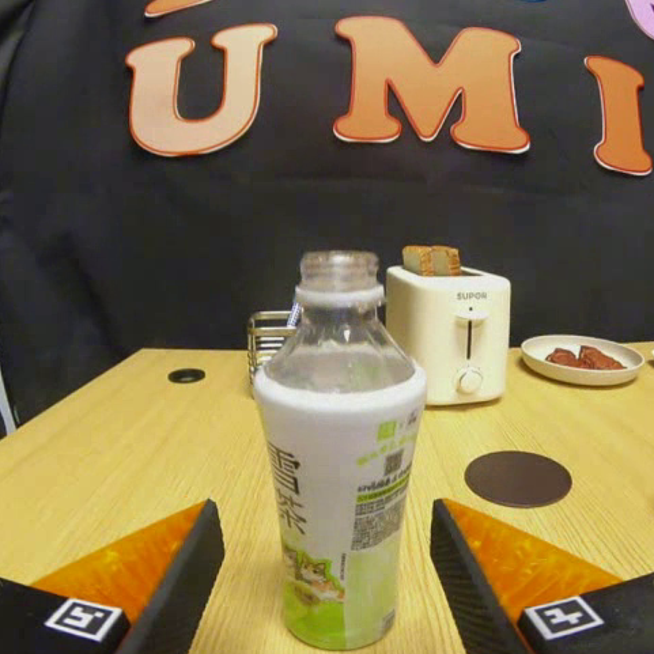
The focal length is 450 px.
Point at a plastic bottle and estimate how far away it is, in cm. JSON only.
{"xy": [339, 385], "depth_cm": 12.9}
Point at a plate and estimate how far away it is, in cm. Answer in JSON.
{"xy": [598, 378], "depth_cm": 49.7}
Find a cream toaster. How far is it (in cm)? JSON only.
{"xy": [448, 310], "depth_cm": 46.5}
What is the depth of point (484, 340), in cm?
46.9
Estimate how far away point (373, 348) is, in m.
0.14
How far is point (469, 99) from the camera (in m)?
0.66
